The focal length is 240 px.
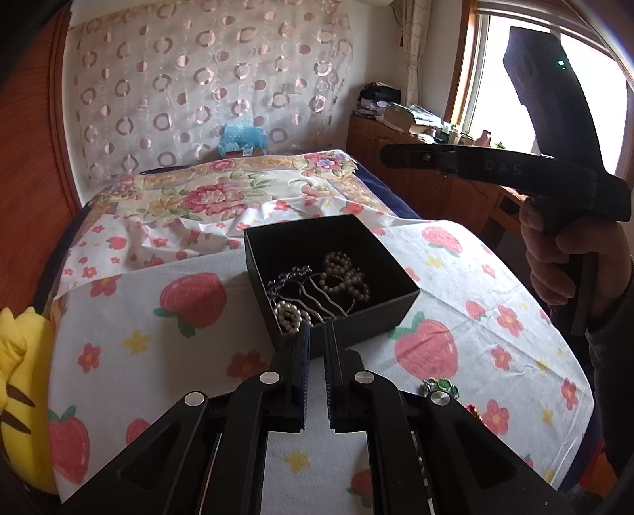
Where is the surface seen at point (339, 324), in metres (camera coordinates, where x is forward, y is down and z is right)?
(0.173, 0.040, 0.016)

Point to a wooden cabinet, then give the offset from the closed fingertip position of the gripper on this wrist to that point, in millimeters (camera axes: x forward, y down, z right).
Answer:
[396,174], offset (1525, -745, 596)

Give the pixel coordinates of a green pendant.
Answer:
[442,386]

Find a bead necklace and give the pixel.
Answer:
[344,275]

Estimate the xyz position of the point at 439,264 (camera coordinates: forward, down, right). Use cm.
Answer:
(32.4, -0.7, 17.8)

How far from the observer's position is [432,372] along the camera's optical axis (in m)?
0.20

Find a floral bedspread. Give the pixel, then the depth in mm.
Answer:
(222, 198), 925 mm

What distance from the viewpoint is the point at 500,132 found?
4.018ft

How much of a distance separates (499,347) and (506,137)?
186.7 cm

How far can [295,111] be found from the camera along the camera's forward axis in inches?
66.97

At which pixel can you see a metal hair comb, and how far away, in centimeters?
(317,301), 23.2 centimeters

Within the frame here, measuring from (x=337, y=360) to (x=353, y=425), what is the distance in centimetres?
2.8

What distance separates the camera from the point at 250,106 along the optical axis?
5.135 feet

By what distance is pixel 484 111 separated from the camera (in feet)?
4.19

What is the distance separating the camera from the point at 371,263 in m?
0.26

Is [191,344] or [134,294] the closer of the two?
[191,344]

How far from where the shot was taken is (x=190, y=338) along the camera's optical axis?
199mm

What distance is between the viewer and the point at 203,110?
4.626 feet

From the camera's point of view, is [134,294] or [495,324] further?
[495,324]

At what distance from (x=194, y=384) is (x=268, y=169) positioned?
45.89 inches

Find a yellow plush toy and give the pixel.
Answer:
(16, 380)

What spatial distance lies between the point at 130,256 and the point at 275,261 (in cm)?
62.8
